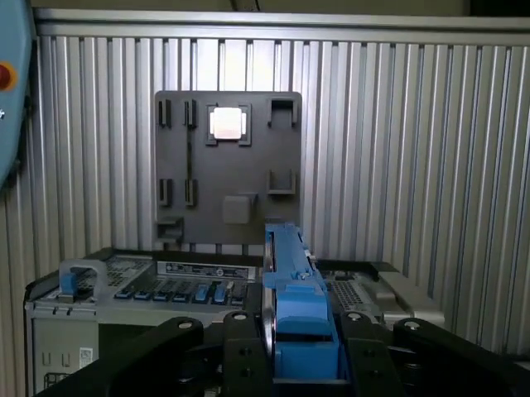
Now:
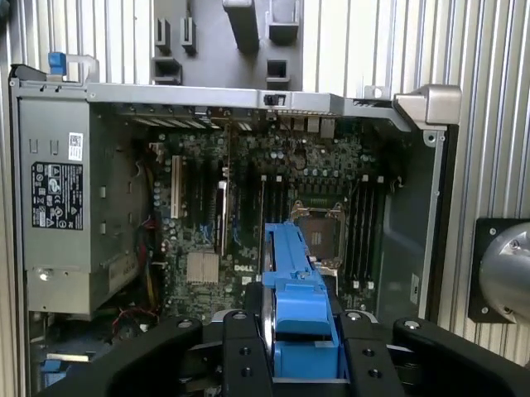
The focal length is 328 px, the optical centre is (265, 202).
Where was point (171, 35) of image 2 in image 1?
[174, 191]
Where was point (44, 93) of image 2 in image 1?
[56, 315]
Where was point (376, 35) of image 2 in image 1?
[370, 190]
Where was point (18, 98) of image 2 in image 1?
[32, 319]
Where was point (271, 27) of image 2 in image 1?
[269, 194]
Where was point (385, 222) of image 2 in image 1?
hidden
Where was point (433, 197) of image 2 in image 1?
out of view
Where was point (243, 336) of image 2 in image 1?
on the gripper
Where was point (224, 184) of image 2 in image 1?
hidden
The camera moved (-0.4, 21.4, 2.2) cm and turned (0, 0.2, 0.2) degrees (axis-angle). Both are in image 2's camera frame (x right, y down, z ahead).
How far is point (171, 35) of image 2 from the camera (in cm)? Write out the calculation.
Match in image 1: (174, 191)
Lens distortion: small
Without the rotation = (174, 191) rotated by (0, -0.2, -0.2) degrees = (173, 191)
Parallax in y = 191 − 35 = 156 px
Pixels from centre = 191 − 202 = -11 px
Depth = (focal length × move down − pixels from centre × move ahead) ÷ parallax = (328 × 21.4 − (-11) × 2.2) ÷ 156 = (7019.2 − (-24.2)) ÷ 156 = 7043.4 ÷ 156 = 45.1 cm
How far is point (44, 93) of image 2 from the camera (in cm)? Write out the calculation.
Match in image 1: (56, 315)
Lens distortion: small
Without the rotation = (56, 315) rotated by (0, -0.2, -0.2) degrees = (55, 316)
Parallax in y = 316 − 93 = 223 px
Pixels from centre = 316 − 202 = 114 px
Depth = (focal length × move down − pixels from centre × move ahead) ÷ parallax = (328 × 21.4 − 114 × 2.2) ÷ 223 = (7019.2 − 250.8) ÷ 223 = 6768.4 ÷ 223 = 30.4 cm
